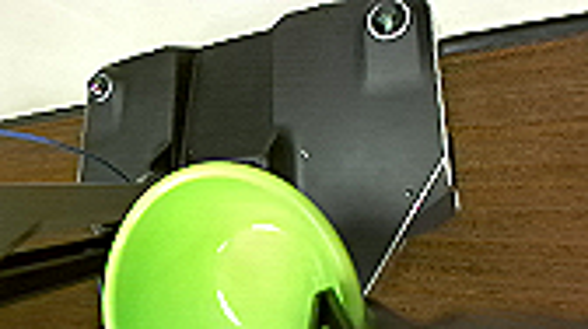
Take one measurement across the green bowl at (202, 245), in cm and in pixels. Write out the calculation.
Physical size ≈ 10.8 cm
Opposite edges: (113, 245), (344, 245)
Size in the image = 344 - 113 = 231 px
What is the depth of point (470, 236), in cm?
60.0
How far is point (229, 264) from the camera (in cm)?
17.6
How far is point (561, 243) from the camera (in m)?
0.549
